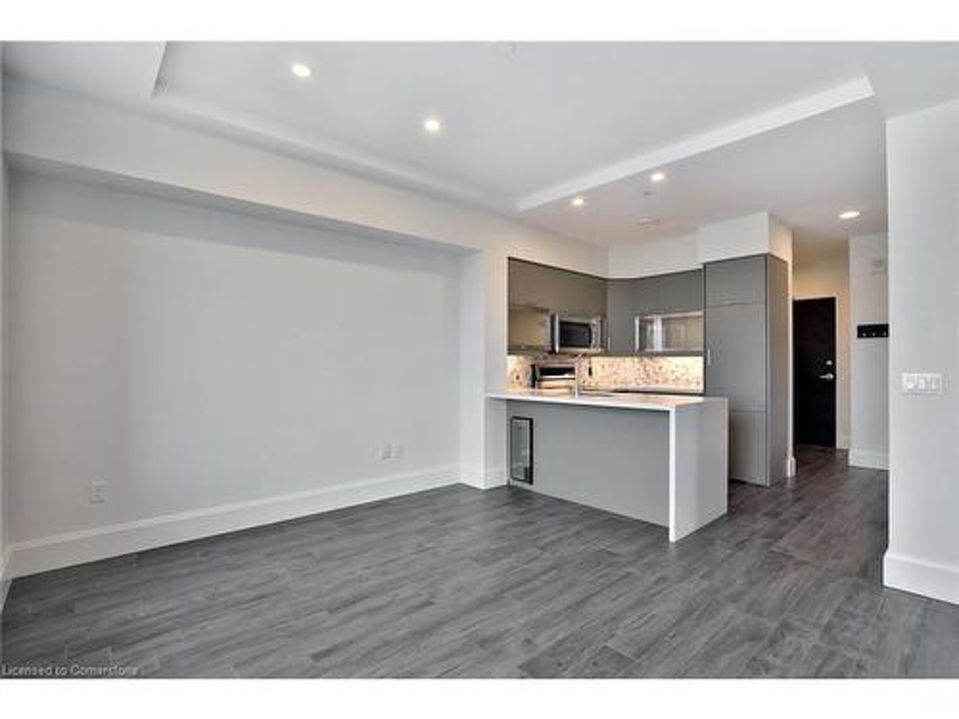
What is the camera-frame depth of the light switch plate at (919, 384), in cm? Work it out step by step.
Edge pixels: (900, 383), (943, 383)
Physical span parallel to the image plane ≈ 22.8 cm
Apparent span = 943 - 900 = 43 px
Focal length ≈ 480 px
Distance = focal length × physical span / apparent span = 480 × 22.8 / 43 = 254.5 cm
